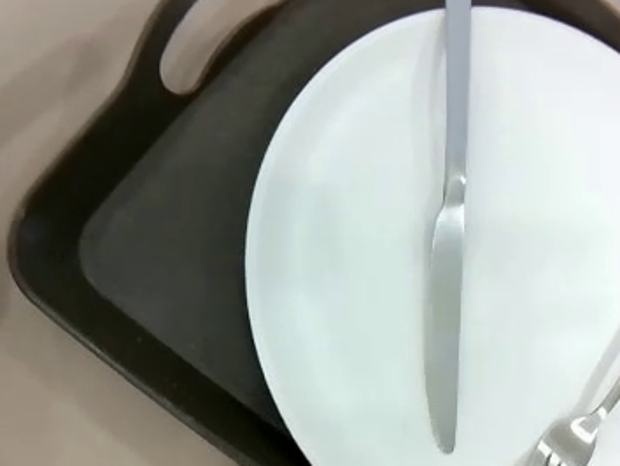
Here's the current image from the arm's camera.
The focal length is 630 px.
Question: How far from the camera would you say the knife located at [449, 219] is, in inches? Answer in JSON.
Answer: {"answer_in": 10.3}

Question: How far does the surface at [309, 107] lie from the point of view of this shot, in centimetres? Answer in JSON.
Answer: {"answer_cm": 25.6}

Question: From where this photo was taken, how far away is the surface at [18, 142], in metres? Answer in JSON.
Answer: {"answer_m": 0.260}

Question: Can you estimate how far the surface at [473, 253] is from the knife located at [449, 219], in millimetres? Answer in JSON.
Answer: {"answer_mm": 19}

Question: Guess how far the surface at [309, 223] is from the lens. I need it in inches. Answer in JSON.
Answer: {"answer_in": 9.8}

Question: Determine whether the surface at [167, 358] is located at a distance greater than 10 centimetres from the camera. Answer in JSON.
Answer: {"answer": true}

